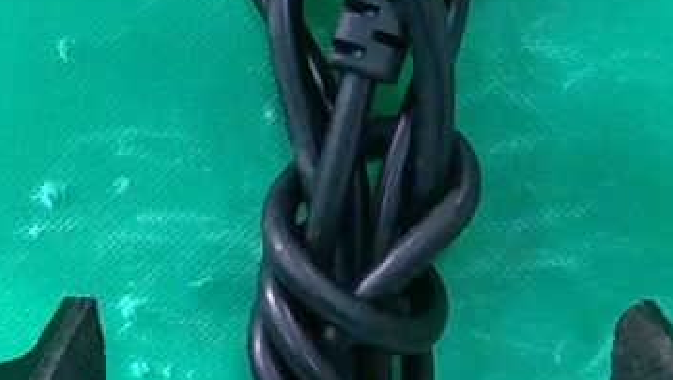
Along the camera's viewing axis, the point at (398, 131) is fifteen centimetres out.
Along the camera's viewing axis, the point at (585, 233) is eighteen centimetres out.
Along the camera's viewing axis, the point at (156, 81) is eighteen centimetres out.
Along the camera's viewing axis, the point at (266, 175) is eighteen centimetres out.
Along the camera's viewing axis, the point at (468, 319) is eighteen centimetres out.
